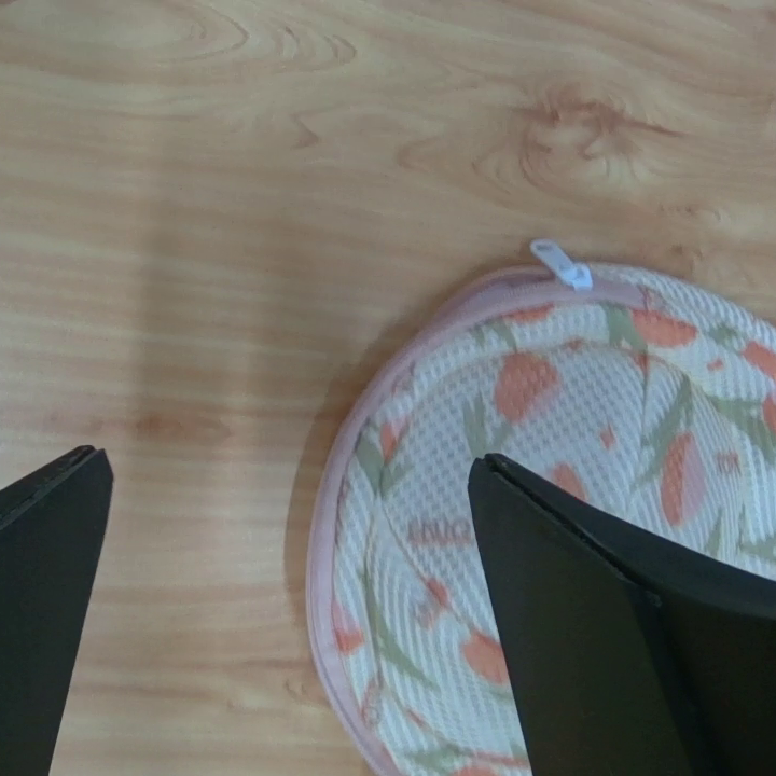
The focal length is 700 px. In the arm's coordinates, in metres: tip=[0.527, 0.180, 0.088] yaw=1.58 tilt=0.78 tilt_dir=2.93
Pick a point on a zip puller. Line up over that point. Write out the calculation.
Zip puller: pixel (573, 273)
Where the gripper would land: (245, 416)
Gap right in the picture ≈ 0.101 m
Gap up in the picture ≈ 0.043 m
Picture right, in the arm's axes = (cos(yaw), sin(yaw)) = (cos(1.58), sin(1.58)) = (-0.009, 1.000)
Picture up, in the arm's axes = (-sin(yaw), cos(yaw)) = (-1.000, -0.009)
Move = gap right * picture right + gap up * picture up = 0.101 * (-0.009, 1.000) + 0.043 * (-1.000, -0.009) = (-0.044, 0.101) m
Goal = tip + move = (0.527, 0.180) + (-0.044, 0.101) = (0.483, 0.281) m
Distance to move = sqrt((-0.044)^2 + 0.101^2) = 0.110 m
Lined up to begin with (within 0.02 m)? 0.110 >= 0.02, so no
